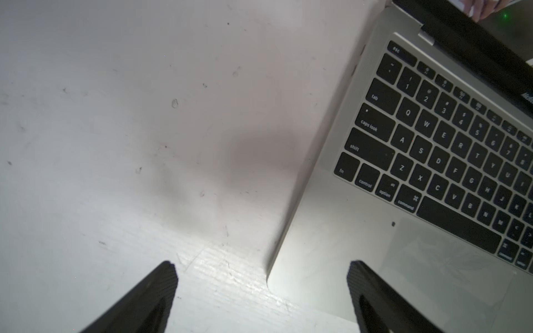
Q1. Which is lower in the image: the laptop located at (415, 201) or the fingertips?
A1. The fingertips.

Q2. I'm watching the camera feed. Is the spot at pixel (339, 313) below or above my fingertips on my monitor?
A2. Below.

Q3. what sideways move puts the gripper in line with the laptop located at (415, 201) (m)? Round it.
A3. Right 0.12 m.

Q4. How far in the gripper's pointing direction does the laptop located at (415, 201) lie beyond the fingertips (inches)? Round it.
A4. About 2 in.

